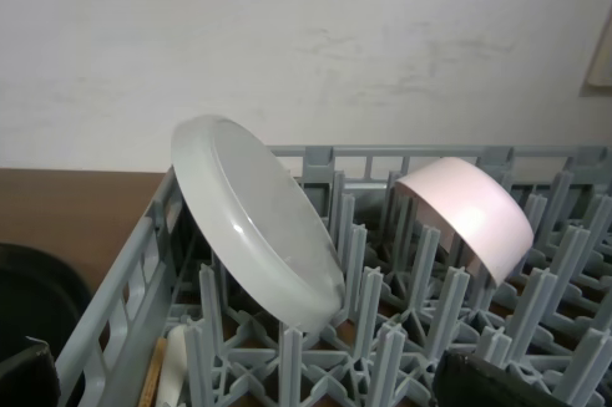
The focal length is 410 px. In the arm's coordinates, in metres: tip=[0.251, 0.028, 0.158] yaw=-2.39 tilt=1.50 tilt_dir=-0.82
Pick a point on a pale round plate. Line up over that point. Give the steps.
Pale round plate: pixel (254, 214)
Going straight down, the gripper lands: below the picture
Offset right in the picture ≈ 0.003 m
Offset up in the picture ≈ 0.154 m
Picture right, in the arm's axes = (cos(yaw), sin(yaw)) = (cos(-2.39), sin(-2.39)) = (-0.731, -0.683)
Picture up, in the arm's axes = (-sin(yaw), cos(yaw)) = (0.683, -0.731)
Move = offset right × picture right + offset up × picture up = 0.003 × (-0.731, -0.683) + 0.154 × (0.683, -0.731) = (0.103, -0.115) m
Target = tip + move = (0.251, 0.028) + (0.103, -0.115) = (0.354, -0.087) m
Length of the move = √(0.103² + (-0.115)²) = 0.154 m
Lined up before the move (within 0.02 m)? 0.154 ≥ 0.02, so no
